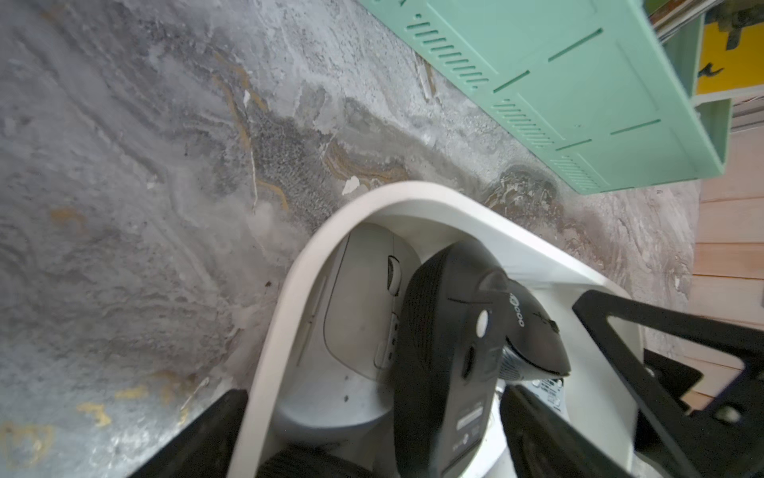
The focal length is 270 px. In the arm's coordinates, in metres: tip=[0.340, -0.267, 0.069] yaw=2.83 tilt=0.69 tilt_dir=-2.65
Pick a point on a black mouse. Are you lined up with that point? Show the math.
Black mouse: pixel (446, 351)
Where the gripper would land if lowered vertically: (361, 381)
Error right in the picture ≈ 0.021 m
Error up in the picture ≈ 0.016 m
Picture right, in the arm's axes = (cos(yaw), sin(yaw)) = (cos(2.83), sin(2.83)) = (-0.952, 0.307)
Picture up, in the arm's axes = (-sin(yaw), cos(yaw)) = (-0.307, -0.952)
Move = error right · picture right + error up · picture up = 0.021 · (-0.952, 0.307) + 0.016 · (-0.307, -0.952) = (-0.025, -0.009) m
New position = tip + move = (0.340, -0.267) + (-0.025, -0.009) = (0.315, -0.276) m
Distance to move = √((-0.025)² + (-0.009)²) = 0.027 m
Lined up (within 0.02 m)? 0.027 ≥ 0.02, so no
